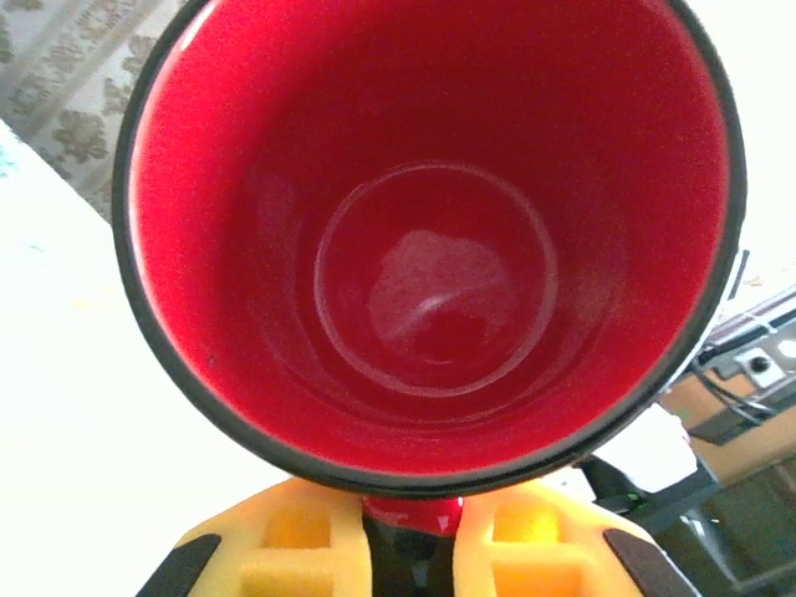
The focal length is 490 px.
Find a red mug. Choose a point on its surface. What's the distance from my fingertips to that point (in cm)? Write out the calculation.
Where the fingertips would meet: at (411, 476), depth: about 9.4 cm
Red mug: at (427, 235), depth: about 13.2 cm
Ahead = object depth - fingertip depth = 13.2 - 9.4 = 3.8 cm
Right of the fingertips: about 0.5 cm
Down from the fingertips: about -5.2 cm
Total distance = sqrt(ahead^2 + right^2 + down^2) = sqrt(3.8^2 + 0.5^2 + (-5.2)^2) = 6.5 cm
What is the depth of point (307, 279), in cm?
12.3
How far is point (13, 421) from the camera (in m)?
0.376
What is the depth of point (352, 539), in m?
0.062
